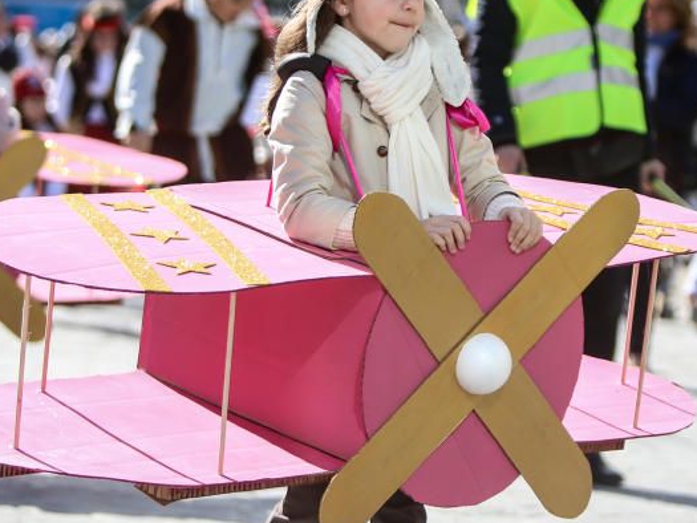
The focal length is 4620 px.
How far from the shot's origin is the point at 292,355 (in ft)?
29.9

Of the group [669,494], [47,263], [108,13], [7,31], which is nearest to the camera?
[47,263]

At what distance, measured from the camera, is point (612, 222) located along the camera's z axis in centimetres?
907

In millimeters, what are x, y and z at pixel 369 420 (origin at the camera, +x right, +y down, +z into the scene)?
(40, 299, 8703)

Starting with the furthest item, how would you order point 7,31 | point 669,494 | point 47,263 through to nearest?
point 7,31
point 669,494
point 47,263

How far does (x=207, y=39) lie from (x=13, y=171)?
269 inches

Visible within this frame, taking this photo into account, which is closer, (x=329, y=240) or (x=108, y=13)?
(x=329, y=240)

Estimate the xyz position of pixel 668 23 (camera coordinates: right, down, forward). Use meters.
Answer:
(1.64, -1.22, 23.63)

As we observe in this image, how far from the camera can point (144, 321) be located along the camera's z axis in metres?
10.1

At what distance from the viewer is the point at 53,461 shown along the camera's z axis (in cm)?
860

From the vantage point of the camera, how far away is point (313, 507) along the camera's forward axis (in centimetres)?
964

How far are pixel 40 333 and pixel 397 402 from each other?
6.68 metres

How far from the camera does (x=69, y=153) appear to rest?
49.0 ft

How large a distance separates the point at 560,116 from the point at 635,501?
135cm

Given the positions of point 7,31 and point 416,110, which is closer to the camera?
point 416,110

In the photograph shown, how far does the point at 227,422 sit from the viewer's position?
925 centimetres

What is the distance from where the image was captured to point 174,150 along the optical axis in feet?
71.5

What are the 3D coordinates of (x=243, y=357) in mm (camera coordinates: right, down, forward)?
(-215, 197, 9448)

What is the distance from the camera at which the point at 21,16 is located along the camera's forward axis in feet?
230

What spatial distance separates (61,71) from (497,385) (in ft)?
82.9

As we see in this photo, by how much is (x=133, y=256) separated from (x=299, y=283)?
49 cm

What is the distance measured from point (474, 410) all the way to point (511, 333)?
0.17m
